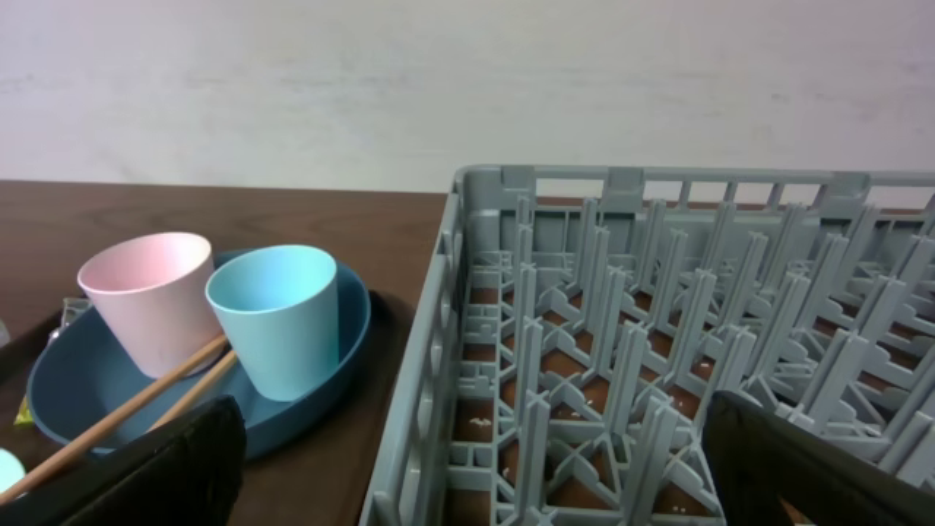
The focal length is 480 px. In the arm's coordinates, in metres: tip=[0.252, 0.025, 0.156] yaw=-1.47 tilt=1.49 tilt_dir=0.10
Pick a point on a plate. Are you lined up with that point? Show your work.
Plate: pixel (85, 379)
Going straight down, the gripper lands: below the image
Offset right in the image ≈ -0.248 m
Offset up in the image ≈ 0.160 m
Image right, in the arm's axes = (cos(yaw), sin(yaw)) = (cos(-1.47), sin(-1.47)) = (0.101, -0.995)
Image up, in the arm's axes = (-sin(yaw), cos(yaw)) = (0.995, 0.101)
Move = offset right · image right + offset up · image up = -0.248 · (0.101, -0.995) + 0.160 · (0.995, 0.101) = (0.134, 0.263) m
Target = tip + move = (0.252, 0.025) + (0.134, 0.263) = (0.386, 0.288) m
Length of the move = √(0.134² + 0.263²) = 0.295 m
Lined up (within 0.02 m)? 0.295 ≥ 0.02, so no
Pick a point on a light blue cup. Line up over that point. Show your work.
Light blue cup: pixel (271, 291)
Going straight down, the gripper lands: below the image
Offset right in the image ≈ -0.133 m
Offset up in the image ≈ 0.199 m
Image right, in the arm's axes = (cos(yaw), sin(yaw)) = (cos(-1.47), sin(-1.47)) = (0.101, -0.995)
Image up, in the arm's axes = (-sin(yaw), cos(yaw)) = (0.995, 0.101)
Move = offset right · image right + offset up · image up = -0.133 · (0.101, -0.995) + 0.199 · (0.995, 0.101) = (0.185, 0.152) m
Target = tip + move = (0.252, 0.025) + (0.185, 0.152) = (0.437, 0.177) m
Length of the move = √(0.185² + 0.152²) = 0.239 m
Lined up before the move (within 0.02 m)? 0.239 ≥ 0.02, so no
